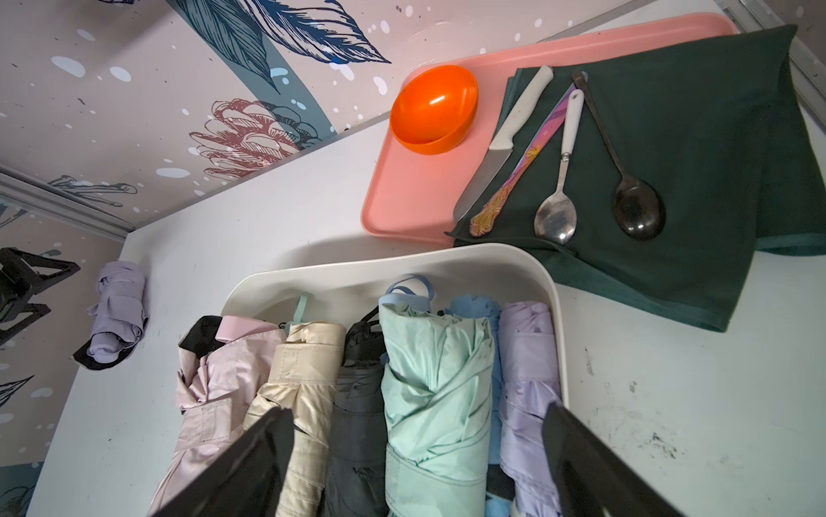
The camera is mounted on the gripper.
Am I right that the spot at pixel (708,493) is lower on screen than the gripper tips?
Yes.
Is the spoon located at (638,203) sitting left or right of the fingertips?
That's right.
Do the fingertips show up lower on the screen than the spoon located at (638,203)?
Yes.
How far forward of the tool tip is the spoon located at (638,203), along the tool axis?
19.5 centimeters along the approach axis.
